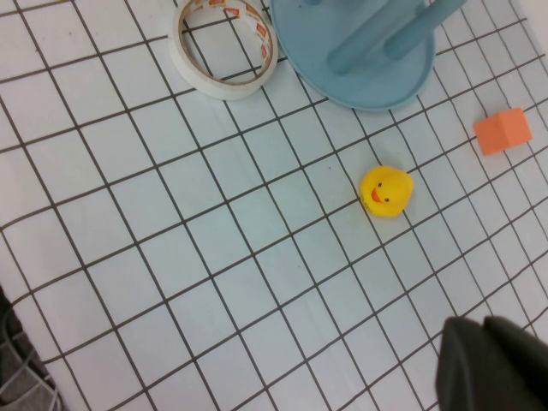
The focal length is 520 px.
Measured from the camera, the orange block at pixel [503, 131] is 20.8 inches away.
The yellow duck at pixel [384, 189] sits 17.6 inches from the camera.
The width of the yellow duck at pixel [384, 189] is 1.8 inches.
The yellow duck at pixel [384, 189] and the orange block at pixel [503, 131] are 6.8 inches apart.
